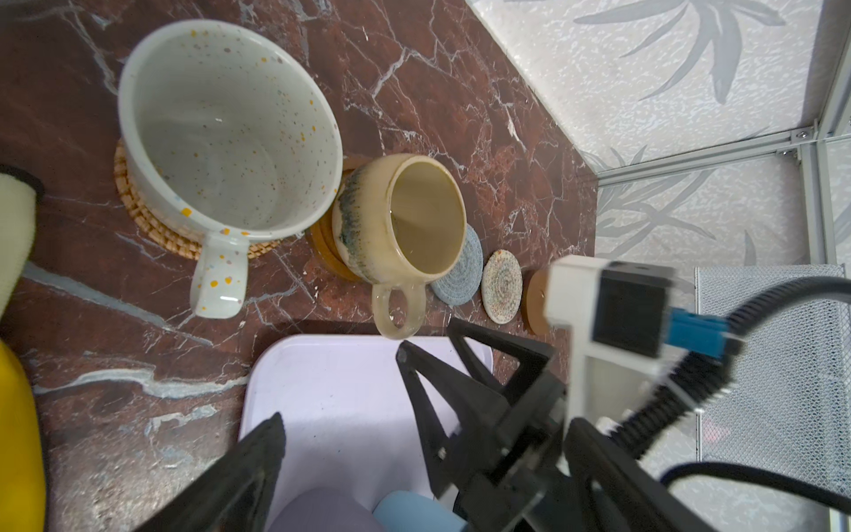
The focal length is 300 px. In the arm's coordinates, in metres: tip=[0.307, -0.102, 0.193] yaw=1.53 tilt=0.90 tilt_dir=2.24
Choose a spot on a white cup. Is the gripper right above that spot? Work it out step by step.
White cup: pixel (232, 135)
Spot straight below the gripper: (251, 352)
Error right in the image ≈ -0.022 m
Error up in the image ≈ 0.144 m
Image right, in the arm's axes = (cos(yaw), sin(yaw)) = (cos(1.53), sin(1.53)) = (0.041, 0.999)
Image up, in the arm's axes = (-sin(yaw), cos(yaw)) = (-0.999, 0.041)
Move = error right × image right + error up × image up = -0.022 × (0.041, 0.999) + 0.144 × (-0.999, 0.041) = (-0.145, -0.016) m
New position = tip + move = (0.307, -0.102) + (-0.145, -0.016) = (0.162, -0.118) m
Length of the move = √((-0.145)² + (-0.016)²) = 0.146 m
Lined up (within 0.02 m)? 0.146 ≥ 0.02, so no
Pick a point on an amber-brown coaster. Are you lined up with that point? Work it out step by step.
Amber-brown coaster: pixel (178, 244)
Spot straight below the gripper: (251, 352)
Error right in the image ≈ -0.047 m
Error up in the image ≈ 0.072 m
Image right, in the arm's axes = (cos(yaw), sin(yaw)) = (cos(1.53), sin(1.53)) = (0.041, 0.999)
Image up, in the arm's axes = (-sin(yaw), cos(yaw)) = (-0.999, 0.041)
Move = error right × image right + error up × image up = -0.047 × (0.041, 0.999) + 0.072 × (-0.999, 0.041) = (-0.074, -0.044) m
New position = tip + move = (0.307, -0.102) + (-0.074, -0.044) = (0.233, -0.146) m
Length of the move = √((-0.074)² + (-0.044)²) = 0.086 m
Lined up (within 0.02 m)? 0.086 ≥ 0.02, so no
